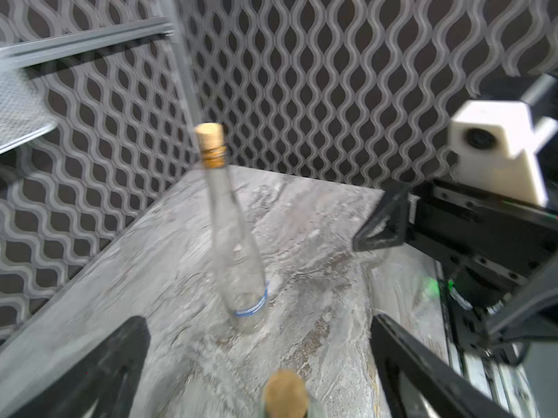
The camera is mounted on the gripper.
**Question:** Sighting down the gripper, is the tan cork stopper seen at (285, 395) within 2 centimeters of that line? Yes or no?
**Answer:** no

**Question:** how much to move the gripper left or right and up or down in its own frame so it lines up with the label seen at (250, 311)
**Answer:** 1.6 centimeters to the left / 21.6 centimeters down

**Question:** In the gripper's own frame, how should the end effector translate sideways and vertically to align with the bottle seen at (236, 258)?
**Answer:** 3.1 centimeters to the left / 11.3 centimeters down

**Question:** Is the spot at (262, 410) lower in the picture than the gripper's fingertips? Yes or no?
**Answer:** yes

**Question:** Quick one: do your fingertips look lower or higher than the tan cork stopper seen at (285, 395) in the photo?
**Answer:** higher

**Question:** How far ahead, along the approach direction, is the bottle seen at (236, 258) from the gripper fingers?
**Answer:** 17.2 centimeters

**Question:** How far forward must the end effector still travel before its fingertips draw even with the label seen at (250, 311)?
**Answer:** 18.1 centimeters

